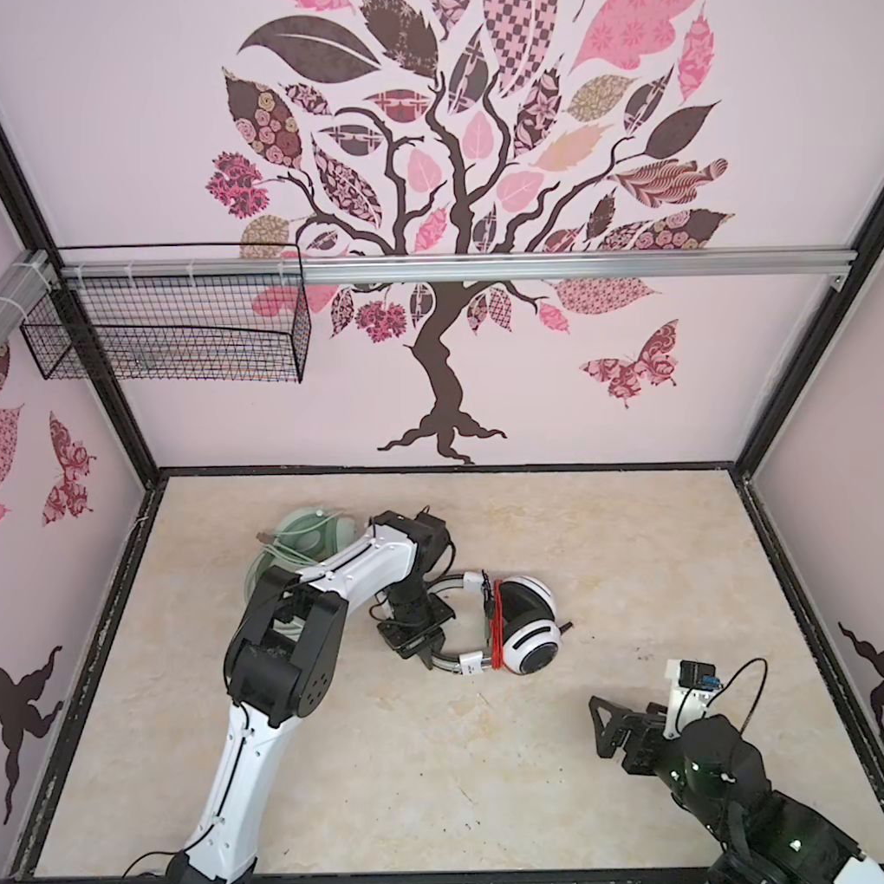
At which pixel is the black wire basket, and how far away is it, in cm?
(258, 329), 81.0 cm
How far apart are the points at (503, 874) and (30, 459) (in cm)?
83.7
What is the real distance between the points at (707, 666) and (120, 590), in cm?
95.6
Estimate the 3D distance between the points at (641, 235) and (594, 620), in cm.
59.5
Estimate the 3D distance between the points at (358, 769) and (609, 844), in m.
0.34
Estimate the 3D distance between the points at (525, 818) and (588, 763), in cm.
12.0
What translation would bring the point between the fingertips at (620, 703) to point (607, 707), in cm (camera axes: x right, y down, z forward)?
-3.6, -1.4, -6.9
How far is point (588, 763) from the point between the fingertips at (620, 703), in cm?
12.0
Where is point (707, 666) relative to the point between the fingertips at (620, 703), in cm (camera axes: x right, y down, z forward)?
6.6, -7.2, -10.7
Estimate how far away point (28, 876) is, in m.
0.81
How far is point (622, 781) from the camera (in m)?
0.86
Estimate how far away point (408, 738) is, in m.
0.90
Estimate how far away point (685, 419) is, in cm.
121.6
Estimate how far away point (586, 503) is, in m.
1.18
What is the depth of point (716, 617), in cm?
102.1
